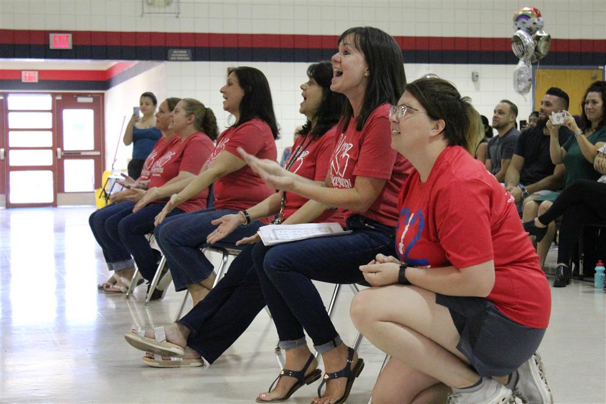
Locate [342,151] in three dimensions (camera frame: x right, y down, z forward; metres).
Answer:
(0.14, -0.17, 2.52)

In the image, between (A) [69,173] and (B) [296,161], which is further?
(A) [69,173]

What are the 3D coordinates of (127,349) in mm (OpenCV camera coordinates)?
(-780, 653, 3291)

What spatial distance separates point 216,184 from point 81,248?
4142mm

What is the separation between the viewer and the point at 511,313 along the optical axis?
6.17 ft

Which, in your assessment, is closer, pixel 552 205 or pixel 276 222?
pixel 276 222

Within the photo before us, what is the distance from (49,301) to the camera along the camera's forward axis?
14.8 ft

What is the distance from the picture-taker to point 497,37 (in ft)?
33.7

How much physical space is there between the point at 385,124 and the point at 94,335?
195 centimetres

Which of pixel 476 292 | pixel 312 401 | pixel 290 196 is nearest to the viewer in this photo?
pixel 476 292

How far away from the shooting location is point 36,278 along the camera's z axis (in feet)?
17.8

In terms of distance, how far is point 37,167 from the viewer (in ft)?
49.6

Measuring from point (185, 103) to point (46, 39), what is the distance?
17.3 ft

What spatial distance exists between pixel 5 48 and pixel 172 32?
200cm

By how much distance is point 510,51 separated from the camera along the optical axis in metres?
10.3

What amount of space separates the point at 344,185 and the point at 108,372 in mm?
1225

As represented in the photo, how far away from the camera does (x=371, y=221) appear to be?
2473mm

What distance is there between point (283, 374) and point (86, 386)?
2.45 feet

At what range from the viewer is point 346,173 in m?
2.48

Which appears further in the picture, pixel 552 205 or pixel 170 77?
pixel 170 77

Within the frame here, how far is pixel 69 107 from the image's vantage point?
15.3 meters

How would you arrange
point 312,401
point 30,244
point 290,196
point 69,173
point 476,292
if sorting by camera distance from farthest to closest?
point 69,173, point 30,244, point 290,196, point 312,401, point 476,292

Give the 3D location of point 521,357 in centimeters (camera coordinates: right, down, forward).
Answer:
(56, 40, 191)
